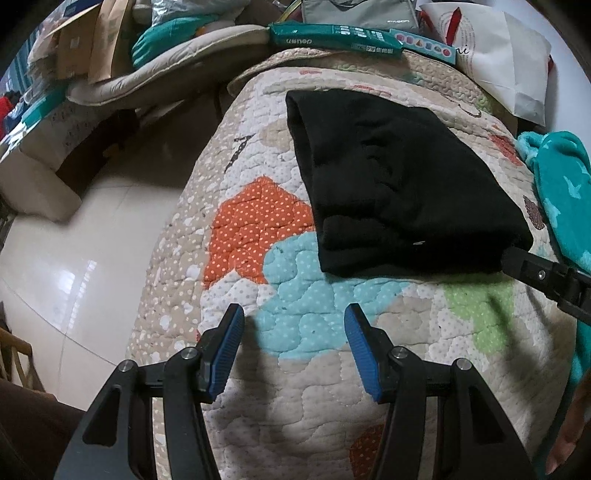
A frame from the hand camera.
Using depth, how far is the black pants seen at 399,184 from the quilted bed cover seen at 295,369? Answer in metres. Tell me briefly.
It's about 0.122 metres.

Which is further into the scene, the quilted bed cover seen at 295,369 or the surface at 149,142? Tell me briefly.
I think the surface at 149,142.

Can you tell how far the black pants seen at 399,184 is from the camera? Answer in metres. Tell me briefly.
The depth is 0.122 metres.

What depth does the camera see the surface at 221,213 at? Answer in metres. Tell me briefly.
Approximately 0.177 metres.

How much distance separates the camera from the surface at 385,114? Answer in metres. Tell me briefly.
The surface at 385,114 sits about 0.138 metres away.

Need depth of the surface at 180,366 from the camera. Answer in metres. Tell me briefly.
It's roughly 0.066 metres from the lens.

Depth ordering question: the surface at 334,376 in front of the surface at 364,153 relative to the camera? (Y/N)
Y.

